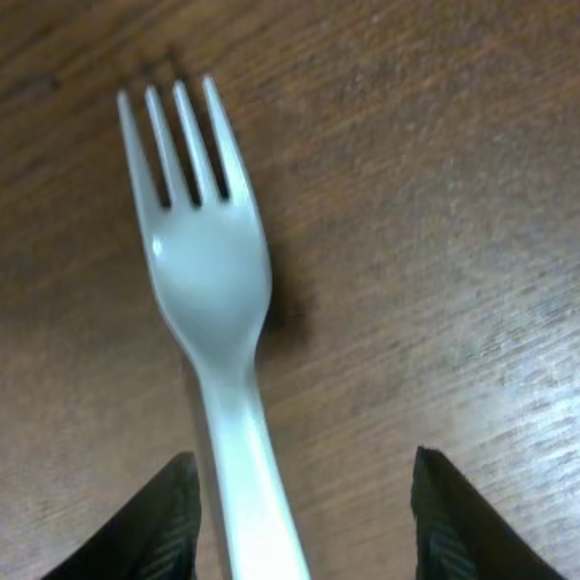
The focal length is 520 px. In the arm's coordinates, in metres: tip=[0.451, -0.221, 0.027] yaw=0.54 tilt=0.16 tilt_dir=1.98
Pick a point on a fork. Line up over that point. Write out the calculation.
Fork: pixel (207, 252)
Going straight down, the gripper lands at: (290, 395)
Gap right in the image ≈ -0.018 m
Gap up in the image ≈ 0.036 m
Image right, in the arm's axes = (cos(yaw), sin(yaw)) = (cos(0.54), sin(0.54)) = (0.858, 0.514)
Image up, in the arm's axes = (-sin(yaw), cos(yaw)) = (-0.514, 0.858)
Move = gap right × image right + gap up × image up = -0.018 × (0.858, 0.514) + 0.036 × (-0.514, 0.858) = (-0.034, 0.022) m
Goal = tip + move = (0.451, -0.221) + (-0.034, 0.022) = (0.417, -0.199) m
Distance to move = √((-0.034)² + 0.022²) = 0.040 m
Lined up before the move (within 0.02 m)? 0.040 ≥ 0.02, so no
